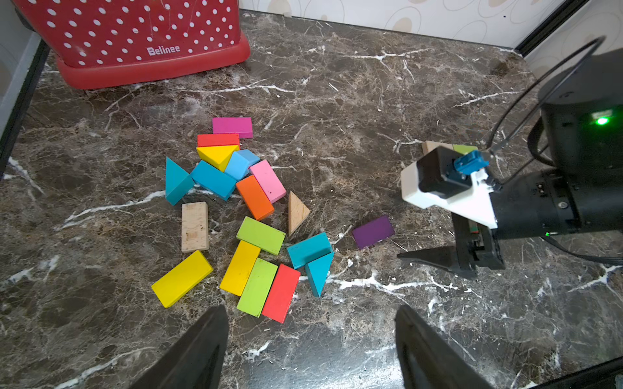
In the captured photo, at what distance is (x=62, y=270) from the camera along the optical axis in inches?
9.94

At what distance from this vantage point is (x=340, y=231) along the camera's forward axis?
337 mm

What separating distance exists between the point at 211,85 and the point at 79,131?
7.81 inches

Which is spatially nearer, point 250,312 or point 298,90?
point 250,312

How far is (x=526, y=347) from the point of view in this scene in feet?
1.089

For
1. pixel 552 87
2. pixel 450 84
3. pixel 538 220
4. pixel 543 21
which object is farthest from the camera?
pixel 543 21

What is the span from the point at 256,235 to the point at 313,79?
1.044 feet

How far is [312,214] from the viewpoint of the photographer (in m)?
0.338

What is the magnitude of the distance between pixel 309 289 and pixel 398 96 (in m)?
0.416

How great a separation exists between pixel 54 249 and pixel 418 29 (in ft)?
2.815

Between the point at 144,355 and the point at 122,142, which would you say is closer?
the point at 144,355

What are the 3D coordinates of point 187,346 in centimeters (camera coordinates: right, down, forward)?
(-3.9, 4.6, 7.0)

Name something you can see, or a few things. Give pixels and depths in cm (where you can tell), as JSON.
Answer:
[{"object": "green block", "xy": [465, 149]}, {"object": "purple block", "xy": [373, 231], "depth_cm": 34.1}, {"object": "red brick", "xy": [281, 292], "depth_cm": 27.6}]

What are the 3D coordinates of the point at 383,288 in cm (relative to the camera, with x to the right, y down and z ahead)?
(11.0, 12.9, 32.0)

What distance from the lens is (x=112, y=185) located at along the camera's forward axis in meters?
0.296

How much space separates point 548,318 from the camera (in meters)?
0.357

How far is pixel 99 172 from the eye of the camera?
0.298 m

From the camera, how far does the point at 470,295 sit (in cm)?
34.4
